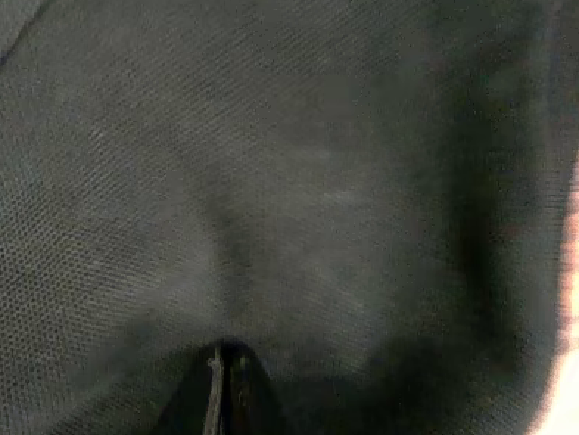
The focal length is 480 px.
Estimate depth: the surface at <317, 232>. [cm] Number only.
9.6
I'd like the distance from the camera to the surface at <308, 185>. [cm] Number only.
9.5
Looking at this photo, what's the depth of the surface at <314, 351> (cm)? Number only.
9.8
I'd like the distance from the camera to the surface at <165, 68>. [cm] Number only.
8.4
How far into the scene is the surface at <481, 2>, counting from the camera (cm)? Number only.
10.6
What distance separates the surface at <532, 277> from the camera (cm)? Number only.
10.8
What's the z-distance of the surface at <69, 161> from the camera (cm)? Number only.
7.8
